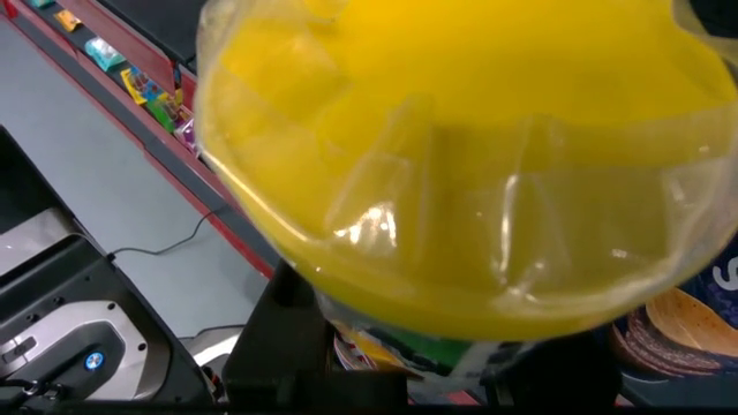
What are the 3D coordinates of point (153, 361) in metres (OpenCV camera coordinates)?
(-0.201, 0.146, 0.364)

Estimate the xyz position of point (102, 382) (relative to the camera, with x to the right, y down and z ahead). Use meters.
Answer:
(-0.248, 0.164, 0.362)

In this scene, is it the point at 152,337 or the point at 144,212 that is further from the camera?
the point at 144,212

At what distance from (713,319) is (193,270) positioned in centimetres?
128.2

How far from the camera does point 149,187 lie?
135.9cm

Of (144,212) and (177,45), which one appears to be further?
(144,212)

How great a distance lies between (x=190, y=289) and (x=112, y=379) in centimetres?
90.7

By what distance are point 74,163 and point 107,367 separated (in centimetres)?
139.2

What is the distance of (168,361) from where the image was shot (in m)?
0.372

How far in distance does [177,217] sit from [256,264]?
0.365 m

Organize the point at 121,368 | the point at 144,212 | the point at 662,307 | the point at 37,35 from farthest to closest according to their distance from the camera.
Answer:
the point at 37,35
the point at 144,212
the point at 121,368
the point at 662,307

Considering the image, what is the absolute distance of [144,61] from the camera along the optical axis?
0.418 meters

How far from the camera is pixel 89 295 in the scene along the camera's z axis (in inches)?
15.83

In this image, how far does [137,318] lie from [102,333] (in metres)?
0.036

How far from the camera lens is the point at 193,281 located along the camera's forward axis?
1.209 metres

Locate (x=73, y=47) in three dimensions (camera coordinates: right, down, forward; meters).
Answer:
(-0.802, -0.446, 1.052)

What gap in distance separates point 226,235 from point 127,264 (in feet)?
1.165

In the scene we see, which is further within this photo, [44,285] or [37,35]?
[37,35]

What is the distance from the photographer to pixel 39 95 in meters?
1.572

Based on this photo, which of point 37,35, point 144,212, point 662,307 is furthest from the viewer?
point 37,35

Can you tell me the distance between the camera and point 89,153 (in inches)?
56.76

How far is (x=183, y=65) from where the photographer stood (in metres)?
0.387

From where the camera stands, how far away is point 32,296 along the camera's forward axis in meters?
0.405
